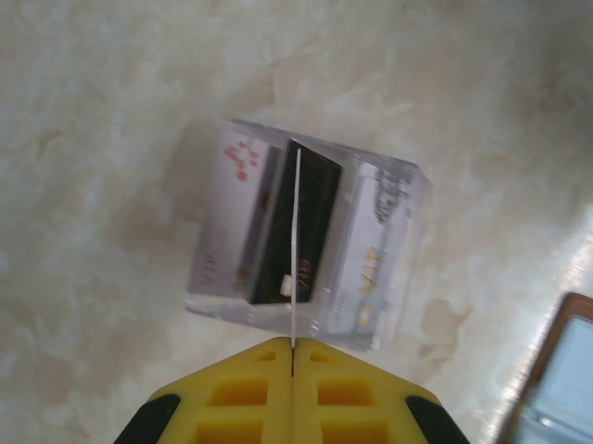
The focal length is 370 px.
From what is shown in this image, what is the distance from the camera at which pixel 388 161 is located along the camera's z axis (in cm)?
20.3

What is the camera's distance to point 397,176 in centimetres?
20.9

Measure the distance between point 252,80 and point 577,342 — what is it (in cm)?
25.9

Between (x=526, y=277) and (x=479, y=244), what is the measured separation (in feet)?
0.113

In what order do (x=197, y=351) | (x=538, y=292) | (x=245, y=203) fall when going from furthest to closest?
(x=197, y=351) → (x=538, y=292) → (x=245, y=203)

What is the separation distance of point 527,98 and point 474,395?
18.9cm

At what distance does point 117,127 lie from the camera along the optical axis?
0.263 m

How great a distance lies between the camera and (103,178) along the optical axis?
26.4cm

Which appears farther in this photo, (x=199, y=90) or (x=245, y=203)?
(x=199, y=90)

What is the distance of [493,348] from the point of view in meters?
0.225

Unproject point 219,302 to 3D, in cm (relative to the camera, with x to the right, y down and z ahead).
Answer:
(-4.6, 5.0, 23.6)

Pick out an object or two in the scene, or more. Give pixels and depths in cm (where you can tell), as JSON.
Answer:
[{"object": "credit cards", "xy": [313, 213], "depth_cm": 20.6}, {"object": "clear tray", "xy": [412, 190]}]

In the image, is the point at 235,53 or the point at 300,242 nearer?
the point at 300,242

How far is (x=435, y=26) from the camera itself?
23.4 centimetres

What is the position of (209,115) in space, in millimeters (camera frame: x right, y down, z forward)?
(-56, -77, 254)

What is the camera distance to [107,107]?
265mm

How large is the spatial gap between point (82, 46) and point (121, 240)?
14.8 centimetres

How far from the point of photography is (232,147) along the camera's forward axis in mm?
185
